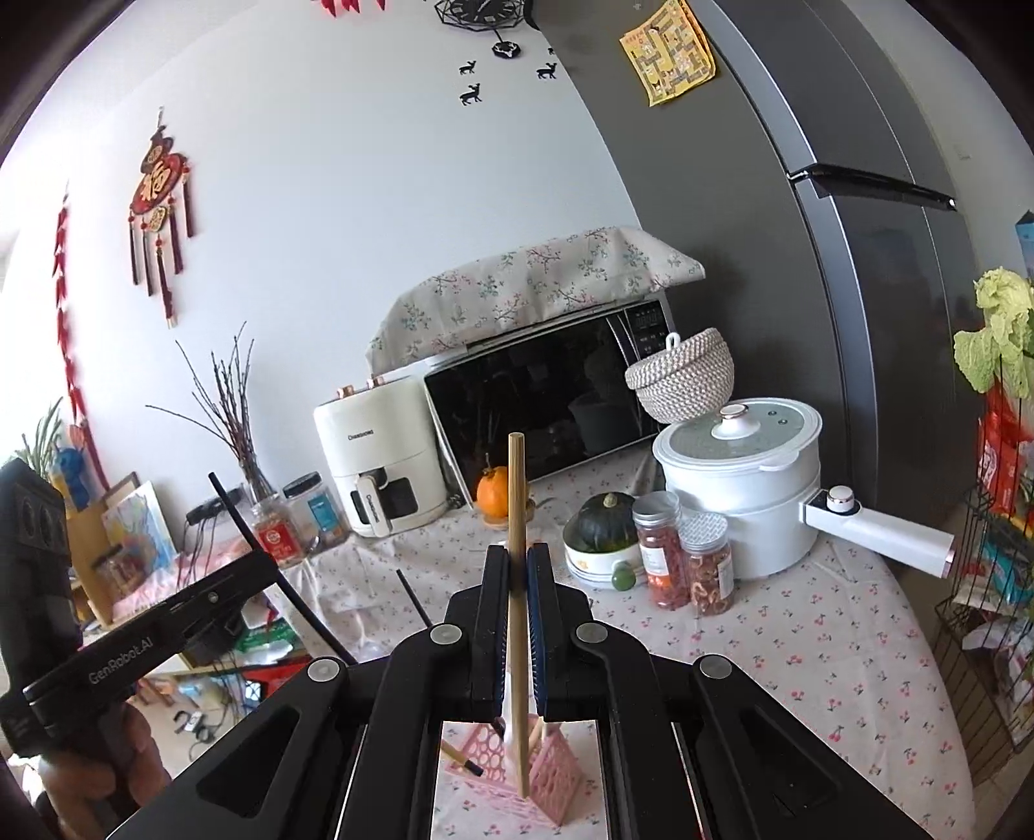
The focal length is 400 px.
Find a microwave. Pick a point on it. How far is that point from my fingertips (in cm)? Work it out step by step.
Where the fingertips would meet: at (523, 564), depth: about 12.9 cm
Microwave: at (550, 380), depth: about 67.1 cm
Ahead = object depth - fingertip depth = 67.1 - 12.9 = 54.2 cm
Right of the fingertips: about 5.1 cm
Down from the fingertips: about -16.3 cm
Distance = sqrt(ahead^2 + right^2 + down^2) = sqrt(54.2^2 + 5.1^2 + (-16.3)^2) = 56.8 cm
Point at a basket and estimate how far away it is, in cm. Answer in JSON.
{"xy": [687, 380], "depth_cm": 50.1}
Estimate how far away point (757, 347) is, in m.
0.671
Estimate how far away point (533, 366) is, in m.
0.658
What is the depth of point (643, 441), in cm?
75.9
